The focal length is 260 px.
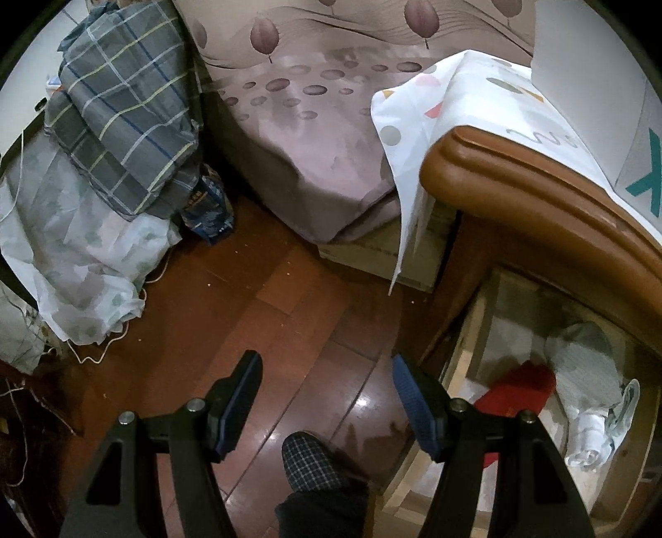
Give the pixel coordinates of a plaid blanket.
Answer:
(120, 104)

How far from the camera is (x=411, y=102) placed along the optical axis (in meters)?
0.294

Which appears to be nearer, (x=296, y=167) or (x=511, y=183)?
(x=511, y=183)

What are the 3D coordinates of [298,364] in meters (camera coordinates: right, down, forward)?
(-0.066, 0.181, 0.551)

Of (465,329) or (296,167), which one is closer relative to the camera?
(465,329)

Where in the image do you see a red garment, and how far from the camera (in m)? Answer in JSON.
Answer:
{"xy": [517, 393], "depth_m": 0.175}

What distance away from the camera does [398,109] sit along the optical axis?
308 millimetres

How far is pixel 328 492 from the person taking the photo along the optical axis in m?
0.316

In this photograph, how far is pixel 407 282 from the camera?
0.594 metres

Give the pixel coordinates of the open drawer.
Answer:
[488,315]

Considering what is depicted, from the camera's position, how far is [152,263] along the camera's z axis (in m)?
0.721

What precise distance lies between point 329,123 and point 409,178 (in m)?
0.208

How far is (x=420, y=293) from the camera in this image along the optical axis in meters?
0.586

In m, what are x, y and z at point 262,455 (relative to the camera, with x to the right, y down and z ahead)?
(-0.143, 0.377, 0.455)

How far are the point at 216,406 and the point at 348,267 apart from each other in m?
0.600

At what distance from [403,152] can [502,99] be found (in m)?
0.245

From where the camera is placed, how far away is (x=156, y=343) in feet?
2.099

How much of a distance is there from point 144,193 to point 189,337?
1.495 ft

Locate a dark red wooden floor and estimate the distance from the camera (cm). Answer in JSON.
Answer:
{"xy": [232, 315], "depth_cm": 64.6}

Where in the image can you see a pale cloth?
(79, 265)

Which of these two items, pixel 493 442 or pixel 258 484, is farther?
pixel 258 484

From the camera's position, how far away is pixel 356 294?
614 millimetres

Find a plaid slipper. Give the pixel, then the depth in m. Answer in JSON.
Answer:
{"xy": [310, 459], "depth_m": 0.382}
